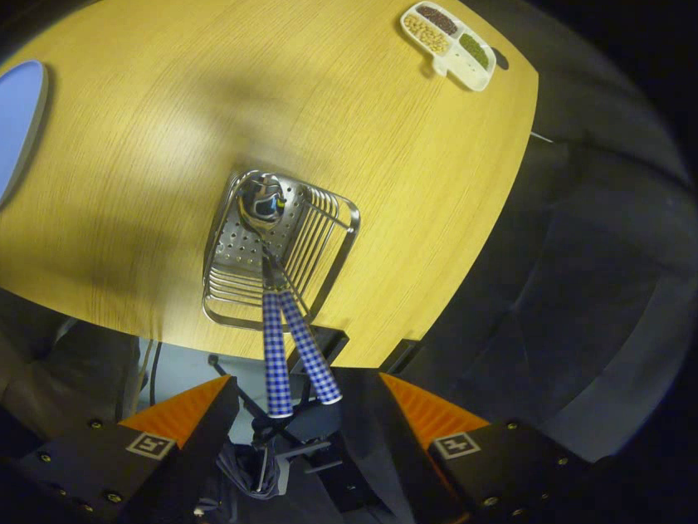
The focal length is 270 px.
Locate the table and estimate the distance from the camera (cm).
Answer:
(145, 115), 14.4 cm

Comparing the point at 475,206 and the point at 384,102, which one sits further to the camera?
the point at 475,206

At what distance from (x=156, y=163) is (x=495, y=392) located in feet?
2.763

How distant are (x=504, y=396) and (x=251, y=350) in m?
0.663

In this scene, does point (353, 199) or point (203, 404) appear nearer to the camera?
point (203, 404)

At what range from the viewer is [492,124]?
0.313 metres

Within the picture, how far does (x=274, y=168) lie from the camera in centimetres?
22.1

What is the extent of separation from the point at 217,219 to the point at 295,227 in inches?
2.94

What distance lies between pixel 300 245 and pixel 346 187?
8.1 cm

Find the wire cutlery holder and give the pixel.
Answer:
(280, 252)

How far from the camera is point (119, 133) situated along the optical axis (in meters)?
0.139

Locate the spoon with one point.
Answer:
(270,297)

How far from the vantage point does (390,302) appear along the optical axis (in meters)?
0.359

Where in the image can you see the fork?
(307, 351)

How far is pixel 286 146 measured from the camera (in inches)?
8.53

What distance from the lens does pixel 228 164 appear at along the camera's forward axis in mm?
201

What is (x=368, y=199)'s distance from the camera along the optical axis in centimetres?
27.7

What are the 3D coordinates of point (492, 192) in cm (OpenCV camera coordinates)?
(22.3, -12.2, 36.4)

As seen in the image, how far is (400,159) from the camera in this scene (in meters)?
0.273

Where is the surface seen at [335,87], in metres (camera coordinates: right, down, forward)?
(-0.005, -0.190, 0.208)

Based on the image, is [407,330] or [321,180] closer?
[321,180]
